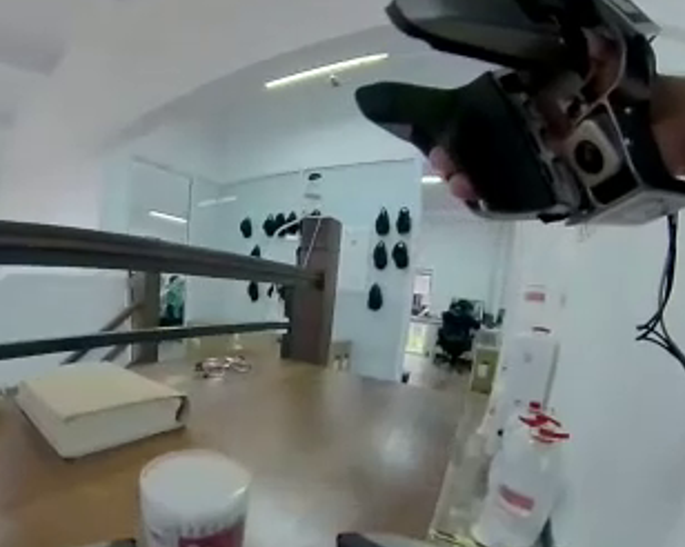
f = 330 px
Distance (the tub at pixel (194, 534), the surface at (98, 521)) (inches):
5.0
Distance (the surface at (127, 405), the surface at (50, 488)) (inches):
4.8
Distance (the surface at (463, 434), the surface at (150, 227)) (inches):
151.5
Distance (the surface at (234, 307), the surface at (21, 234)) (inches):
151.1
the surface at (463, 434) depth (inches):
101.1
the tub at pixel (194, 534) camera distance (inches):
4.2
